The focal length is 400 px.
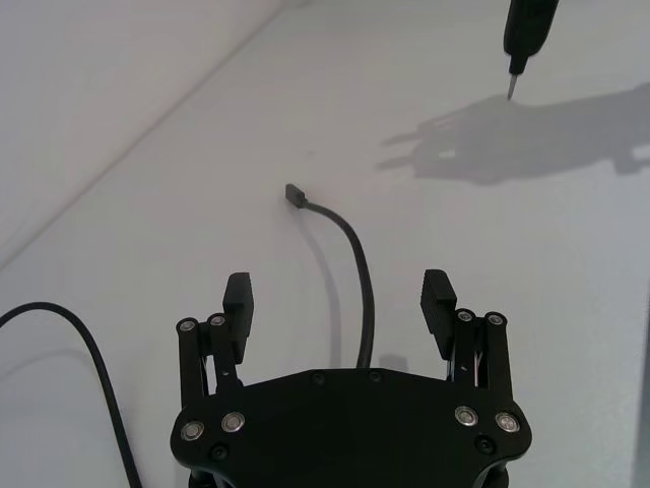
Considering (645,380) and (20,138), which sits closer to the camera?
(645,380)

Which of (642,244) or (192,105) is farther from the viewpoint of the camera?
(192,105)

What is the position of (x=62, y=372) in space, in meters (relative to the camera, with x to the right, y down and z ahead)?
(-0.175, 0.085, 0.264)

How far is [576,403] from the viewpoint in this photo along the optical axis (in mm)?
160

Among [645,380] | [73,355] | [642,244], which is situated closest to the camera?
[645,380]

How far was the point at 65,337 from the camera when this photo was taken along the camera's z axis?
0.945ft

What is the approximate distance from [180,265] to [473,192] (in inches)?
8.34

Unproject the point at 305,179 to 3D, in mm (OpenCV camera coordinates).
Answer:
(-15, -52, 315)

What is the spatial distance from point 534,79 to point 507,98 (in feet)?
0.097

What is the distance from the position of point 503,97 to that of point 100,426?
0.349 m

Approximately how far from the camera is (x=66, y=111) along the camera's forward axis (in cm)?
43.4

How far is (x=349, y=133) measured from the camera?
0.337 metres

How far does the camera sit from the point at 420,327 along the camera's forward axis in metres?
0.202

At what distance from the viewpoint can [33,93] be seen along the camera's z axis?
1.329 feet

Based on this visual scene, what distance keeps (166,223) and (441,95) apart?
0.256m

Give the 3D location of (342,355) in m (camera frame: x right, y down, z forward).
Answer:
(0.010, 0.056, 0.206)

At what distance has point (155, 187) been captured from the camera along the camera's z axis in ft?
1.282

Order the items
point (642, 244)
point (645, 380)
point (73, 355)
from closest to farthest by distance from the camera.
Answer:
point (645, 380)
point (642, 244)
point (73, 355)

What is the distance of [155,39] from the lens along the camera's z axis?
48.7 cm

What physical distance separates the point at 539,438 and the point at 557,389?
0.022 metres

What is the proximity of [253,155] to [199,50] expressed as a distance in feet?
0.889

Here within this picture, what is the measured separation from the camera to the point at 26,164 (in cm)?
41.5

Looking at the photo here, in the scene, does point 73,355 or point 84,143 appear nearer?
point 73,355
